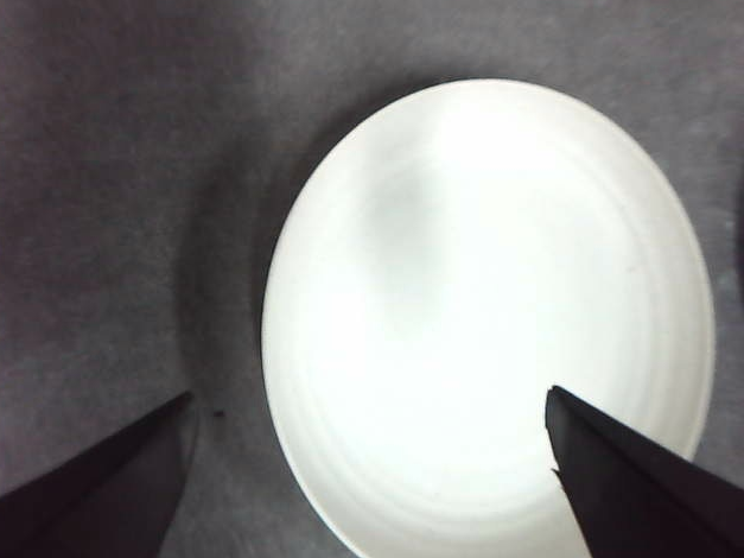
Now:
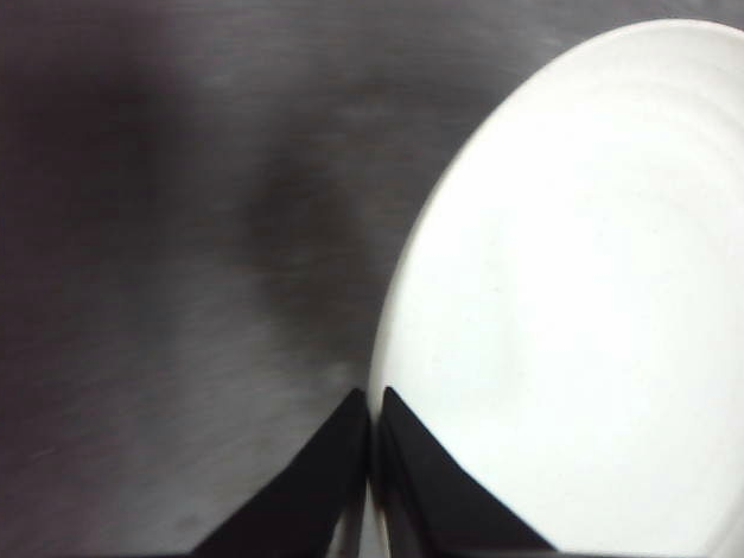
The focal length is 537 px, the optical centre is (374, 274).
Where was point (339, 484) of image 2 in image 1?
on the gripper
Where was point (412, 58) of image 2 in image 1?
out of view
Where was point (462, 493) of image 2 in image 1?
on the gripper
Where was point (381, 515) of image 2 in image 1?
on the gripper
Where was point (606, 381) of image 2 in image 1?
out of view
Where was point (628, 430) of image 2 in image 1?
out of view
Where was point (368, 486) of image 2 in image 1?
on the gripper
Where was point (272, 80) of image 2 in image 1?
out of view
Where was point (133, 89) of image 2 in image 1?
out of view
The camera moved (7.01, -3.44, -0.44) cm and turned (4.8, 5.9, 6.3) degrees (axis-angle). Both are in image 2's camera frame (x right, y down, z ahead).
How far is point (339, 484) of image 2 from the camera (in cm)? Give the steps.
Match in image 1: it moves with the camera, so can't triangulate
Depth by eye ~ 8.3 cm
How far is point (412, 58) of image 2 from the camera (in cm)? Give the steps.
Match in image 1: out of view, so can't triangulate
Depth by eye ~ 31.0 cm
